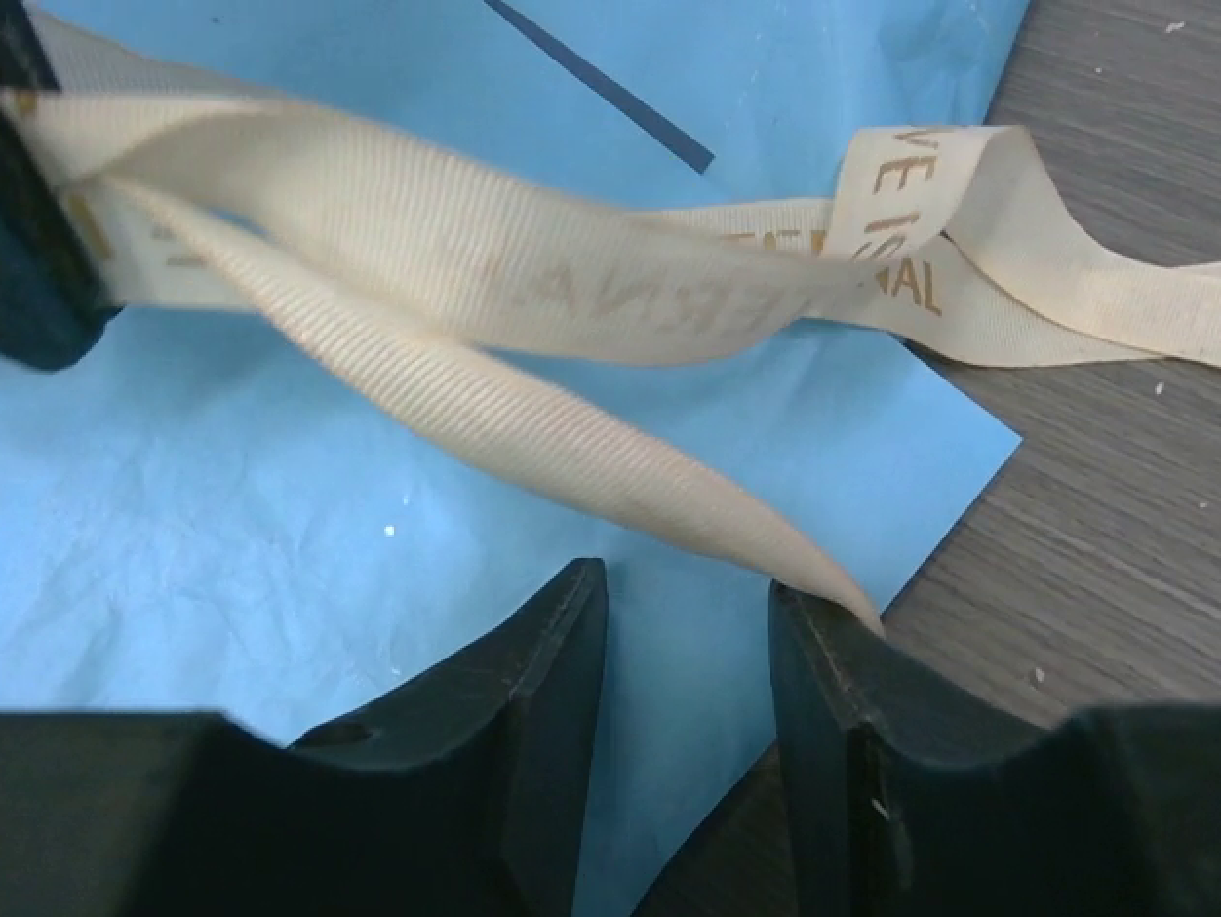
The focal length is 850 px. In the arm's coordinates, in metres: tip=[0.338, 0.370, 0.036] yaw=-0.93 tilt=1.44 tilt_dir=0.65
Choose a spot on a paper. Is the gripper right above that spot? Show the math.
Paper: pixel (182, 537)
Spot straight below the gripper: (680, 580)
Error right in the image ≈ -0.083 m
Error up in the image ≈ 0.003 m
Image right, in the arm's axes = (cos(yaw), sin(yaw)) = (cos(-0.93), sin(-0.93)) = (0.598, -0.802)
Image up, in the arm's axes = (-sin(yaw), cos(yaw)) = (0.802, 0.598)
Move = error right * image right + error up * image up = -0.083 * (0.598, -0.802) + 0.003 * (0.802, 0.598) = (-0.047, 0.068) m
Target = tip + move = (0.338, 0.370) + (-0.047, 0.068) = (0.291, 0.438) m
Length of the move = sqrt((-0.047)^2 + 0.068^2) = 0.083 m
Lined up (within 0.02 m)? 0.083 >= 0.02, so no
